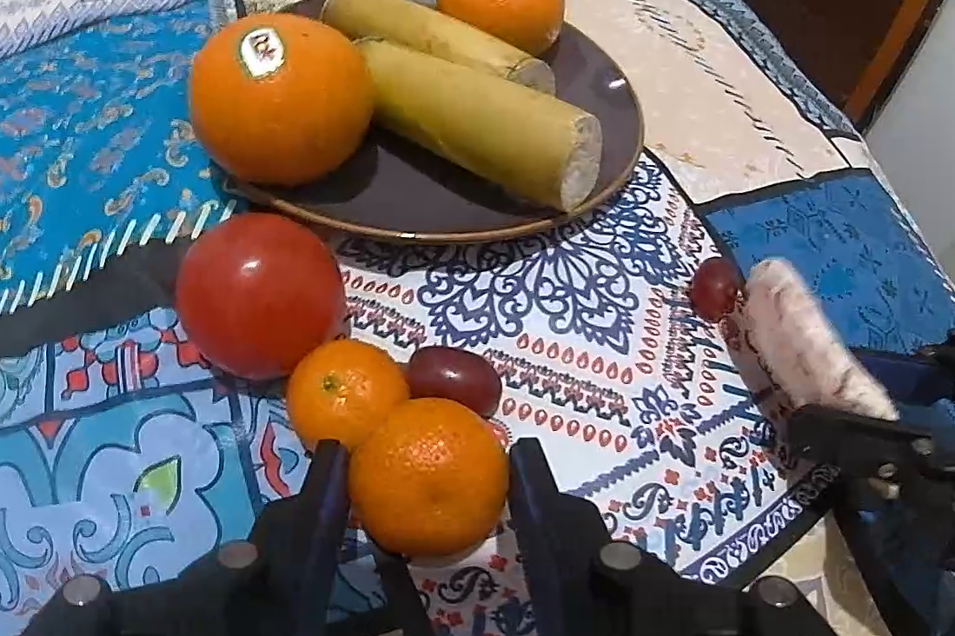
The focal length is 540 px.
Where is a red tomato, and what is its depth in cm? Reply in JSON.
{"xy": [259, 294], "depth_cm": 13.5}
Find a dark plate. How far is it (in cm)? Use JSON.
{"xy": [448, 194], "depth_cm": 19.9}
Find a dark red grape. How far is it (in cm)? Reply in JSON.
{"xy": [454, 378], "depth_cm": 14.7}
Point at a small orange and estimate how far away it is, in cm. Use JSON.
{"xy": [428, 478], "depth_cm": 10.6}
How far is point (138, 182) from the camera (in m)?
0.188
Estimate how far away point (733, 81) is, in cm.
28.2
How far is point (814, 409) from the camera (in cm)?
13.3
